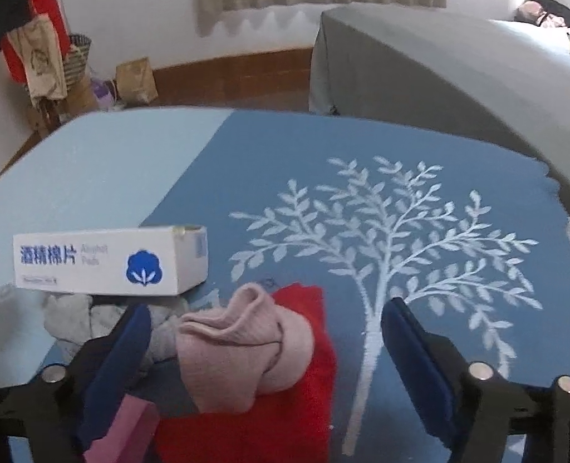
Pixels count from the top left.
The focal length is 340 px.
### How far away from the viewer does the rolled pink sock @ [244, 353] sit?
About 4.4 inches

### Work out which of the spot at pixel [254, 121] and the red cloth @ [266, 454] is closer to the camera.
The red cloth @ [266, 454]

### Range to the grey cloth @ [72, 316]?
About 5.0 inches

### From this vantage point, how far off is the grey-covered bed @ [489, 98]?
About 21.1 inches

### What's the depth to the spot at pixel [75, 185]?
About 11.0 inches

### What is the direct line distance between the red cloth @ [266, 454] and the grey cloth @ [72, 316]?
About 3.9 inches

